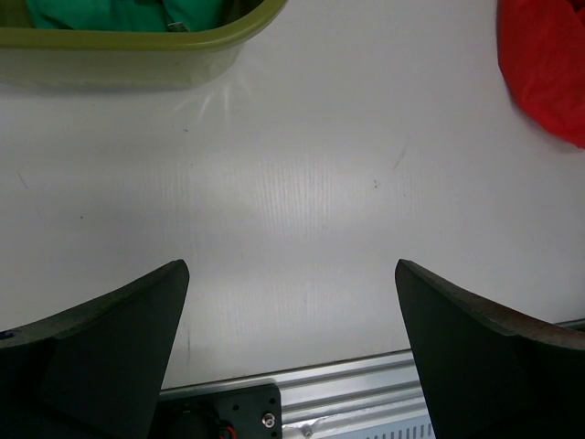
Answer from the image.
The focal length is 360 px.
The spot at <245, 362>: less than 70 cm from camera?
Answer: Yes.
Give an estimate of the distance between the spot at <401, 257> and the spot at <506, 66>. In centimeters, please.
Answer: 26.2 cm.
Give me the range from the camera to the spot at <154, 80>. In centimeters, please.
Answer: 30.7 cm.
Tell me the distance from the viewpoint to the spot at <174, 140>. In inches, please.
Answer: 13.7 in.
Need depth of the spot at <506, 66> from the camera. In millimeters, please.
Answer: 426 mm.
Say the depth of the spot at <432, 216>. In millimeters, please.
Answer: 430 mm.
